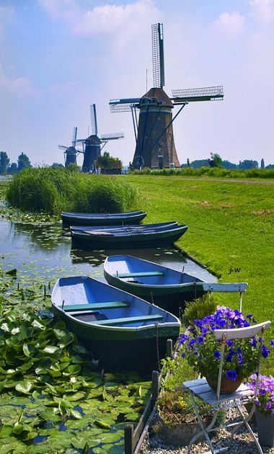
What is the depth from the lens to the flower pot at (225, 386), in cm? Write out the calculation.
Edges: (207, 381), (242, 381)
Actual span across the line of sight ≈ 30.9 cm
Apparent span = 242 - 207 = 35 px
Focal length ≈ 510 px
Depth = focal length * actual span / apparent span = 510 * 30.9 / 35 = 450.3 cm
